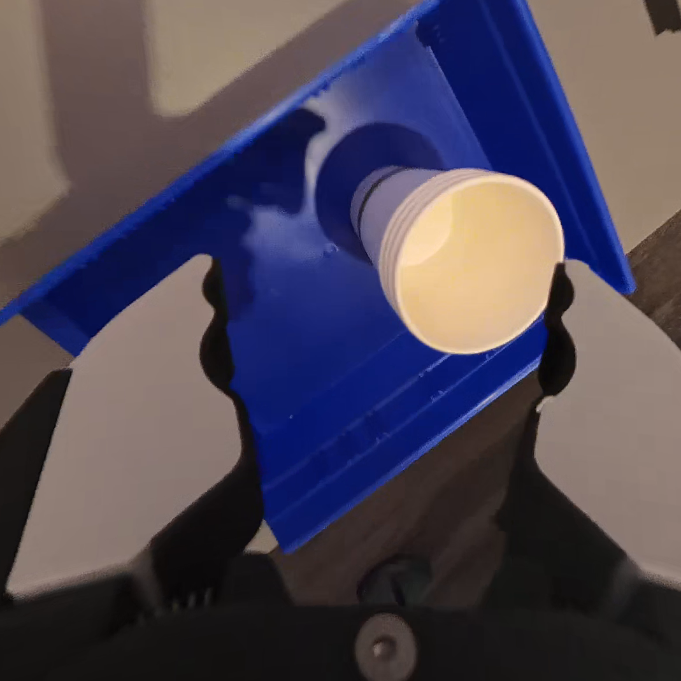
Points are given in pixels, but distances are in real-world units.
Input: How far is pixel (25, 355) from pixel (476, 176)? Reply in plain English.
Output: That's roughly 302 millimetres.
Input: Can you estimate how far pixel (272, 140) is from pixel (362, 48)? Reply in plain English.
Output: Estimated: 116 millimetres.
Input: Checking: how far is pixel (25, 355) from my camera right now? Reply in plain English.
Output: Depth: 352 millimetres.
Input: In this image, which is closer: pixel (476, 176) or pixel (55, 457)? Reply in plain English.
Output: Pixel (55, 457) is closest.
